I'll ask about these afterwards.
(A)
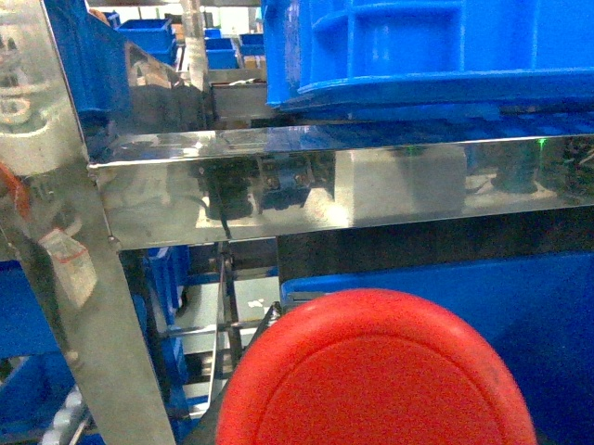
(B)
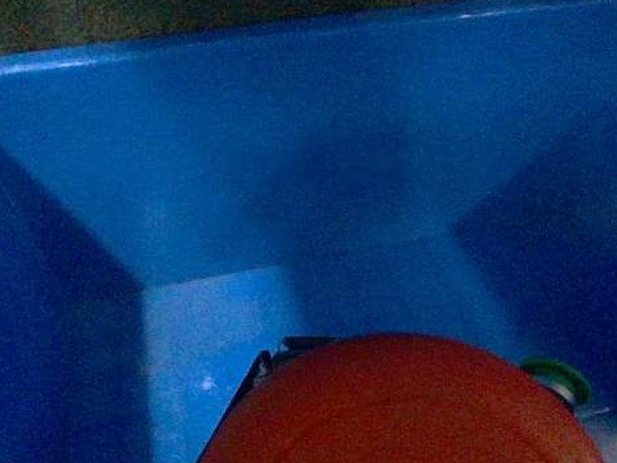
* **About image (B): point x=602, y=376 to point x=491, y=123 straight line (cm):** 17.0
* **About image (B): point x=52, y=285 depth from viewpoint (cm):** 31.8
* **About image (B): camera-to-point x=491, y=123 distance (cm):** 34.0
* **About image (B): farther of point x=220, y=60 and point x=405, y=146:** point x=405, y=146
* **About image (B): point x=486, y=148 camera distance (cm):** 35.2
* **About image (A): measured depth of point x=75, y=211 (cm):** 13.5
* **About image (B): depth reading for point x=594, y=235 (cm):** 40.3
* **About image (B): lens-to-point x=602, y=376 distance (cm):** 32.5
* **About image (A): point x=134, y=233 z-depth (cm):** 14.4
